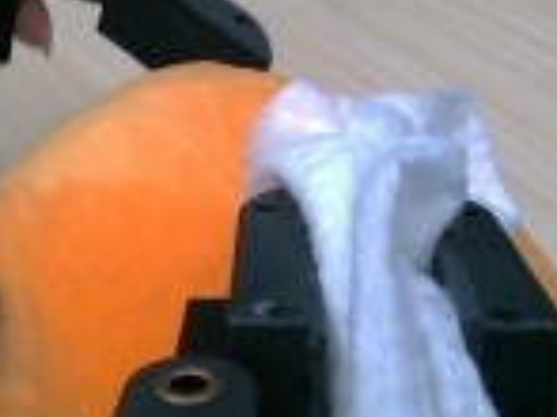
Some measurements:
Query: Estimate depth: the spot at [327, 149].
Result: The camera is 10.1 cm from the spot at [327, 149].
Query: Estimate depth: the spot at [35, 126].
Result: The camera is 33.3 cm from the spot at [35, 126].
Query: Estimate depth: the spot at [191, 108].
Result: The camera is 12.9 cm from the spot at [191, 108].
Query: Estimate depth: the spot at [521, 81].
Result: The camera is 35.1 cm from the spot at [521, 81].
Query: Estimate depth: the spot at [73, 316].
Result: The camera is 10.7 cm from the spot at [73, 316].
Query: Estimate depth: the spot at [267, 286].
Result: The camera is 8.0 cm from the spot at [267, 286].
